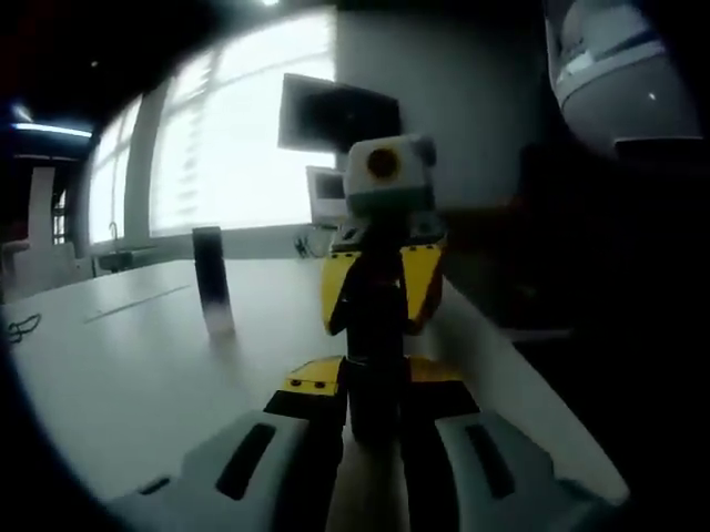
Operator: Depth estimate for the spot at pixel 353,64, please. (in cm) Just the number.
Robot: 114.1
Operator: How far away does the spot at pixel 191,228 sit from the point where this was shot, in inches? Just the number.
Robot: 56.3
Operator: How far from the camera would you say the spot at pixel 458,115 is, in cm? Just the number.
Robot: 110.0
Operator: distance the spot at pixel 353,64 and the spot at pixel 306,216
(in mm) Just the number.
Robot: 1057
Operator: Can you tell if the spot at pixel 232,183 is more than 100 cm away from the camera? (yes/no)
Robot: Yes
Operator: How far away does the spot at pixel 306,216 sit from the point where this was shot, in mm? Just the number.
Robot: 1322
